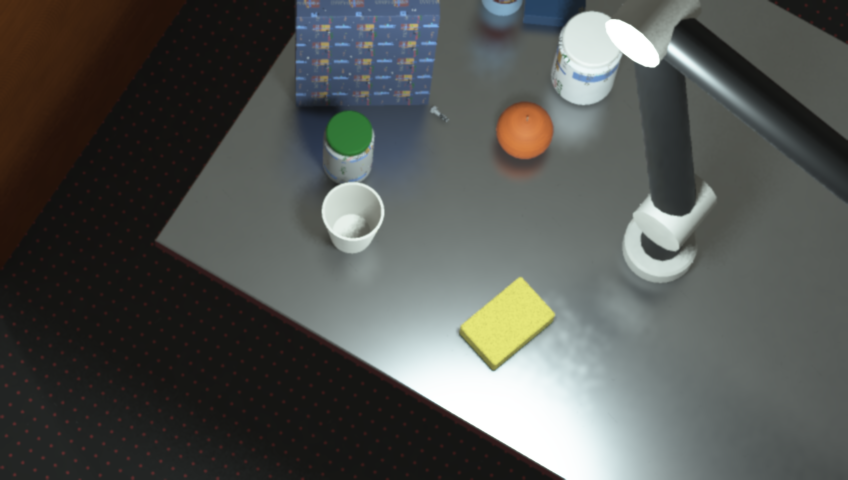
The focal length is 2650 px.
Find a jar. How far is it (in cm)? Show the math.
Position in the image: (348, 147)
Edge pixels: (323, 147), (373, 147)
Apparent size = 373 - 323 = 50 px
Real size ≈ 6.7 cm
Distance = focal length × real size / apparent size = 2650 × 6.7 / 50 = 355.1 cm
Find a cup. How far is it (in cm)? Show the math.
Position in the image: (352, 216)
Edge pixels: (341, 184), (366, 245)
Apparent size = √((366 - 341)² + (245 - 184)²) = 66 px
Real size ≈ 9.1 cm
Distance = focal length × real size / apparent size = 2650 × 9.1 / 66 = 365.4 cm
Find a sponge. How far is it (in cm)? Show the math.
Position in the image: (506, 324)
Edge pixels: (474, 351), (538, 297)
Apparent size = √((538 - 474)² + (351 - 297)²) = 84 px
Real size ≈ 11.6 cm
Distance = focal length × real size / apparent size = 2650 × 11.6 / 84 = 366.0 cm
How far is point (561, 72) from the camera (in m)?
3.659
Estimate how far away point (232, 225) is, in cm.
364.1
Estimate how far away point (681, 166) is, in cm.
335.3
